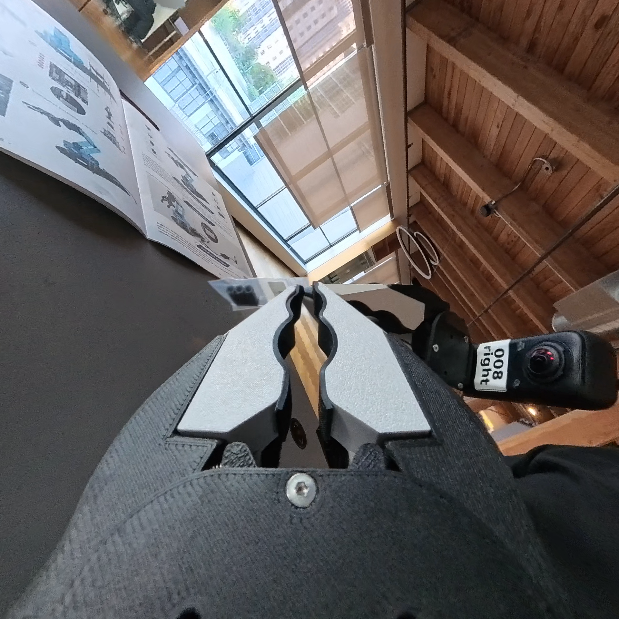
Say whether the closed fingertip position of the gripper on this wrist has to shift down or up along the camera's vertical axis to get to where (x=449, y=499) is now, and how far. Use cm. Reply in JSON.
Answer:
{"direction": "down", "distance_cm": 5.0}

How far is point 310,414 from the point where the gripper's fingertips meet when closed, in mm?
271

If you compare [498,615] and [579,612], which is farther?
[579,612]

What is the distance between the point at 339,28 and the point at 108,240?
4063 millimetres

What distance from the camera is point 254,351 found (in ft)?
0.29

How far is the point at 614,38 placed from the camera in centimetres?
171.4

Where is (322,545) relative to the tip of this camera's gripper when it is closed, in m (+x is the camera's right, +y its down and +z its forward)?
(0.003, 0.054, -0.109)

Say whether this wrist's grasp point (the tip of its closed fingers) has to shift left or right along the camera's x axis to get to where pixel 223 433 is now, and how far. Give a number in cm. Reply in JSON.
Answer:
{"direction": "left", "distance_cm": 2.1}

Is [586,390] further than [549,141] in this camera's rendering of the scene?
No

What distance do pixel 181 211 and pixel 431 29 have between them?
3.86m

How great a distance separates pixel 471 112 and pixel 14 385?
14.652 ft

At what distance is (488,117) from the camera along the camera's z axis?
117.54 inches

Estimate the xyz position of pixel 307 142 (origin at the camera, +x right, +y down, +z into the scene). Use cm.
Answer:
(-3.5, -241.4, 375.0)

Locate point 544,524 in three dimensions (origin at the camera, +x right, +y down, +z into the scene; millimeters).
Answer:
(203, 187, 225)

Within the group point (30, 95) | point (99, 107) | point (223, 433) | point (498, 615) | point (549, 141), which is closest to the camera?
point (498, 615)

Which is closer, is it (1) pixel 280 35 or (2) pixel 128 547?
(2) pixel 128 547

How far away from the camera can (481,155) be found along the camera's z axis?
11.126ft

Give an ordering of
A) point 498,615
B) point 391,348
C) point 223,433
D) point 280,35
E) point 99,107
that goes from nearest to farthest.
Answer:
point 498,615 → point 223,433 → point 391,348 → point 99,107 → point 280,35

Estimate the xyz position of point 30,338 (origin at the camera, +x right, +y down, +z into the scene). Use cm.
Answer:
(-13.7, 1.4, 12.7)

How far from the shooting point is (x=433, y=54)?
10.639 ft

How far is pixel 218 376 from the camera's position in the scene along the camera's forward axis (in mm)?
79

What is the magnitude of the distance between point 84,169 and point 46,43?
0.596 feet

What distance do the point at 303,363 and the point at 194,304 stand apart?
6.049 feet

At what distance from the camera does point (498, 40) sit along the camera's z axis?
2359mm

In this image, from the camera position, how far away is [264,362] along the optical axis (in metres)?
0.08

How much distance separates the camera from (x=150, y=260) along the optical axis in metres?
0.24

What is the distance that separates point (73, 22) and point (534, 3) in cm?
328.6
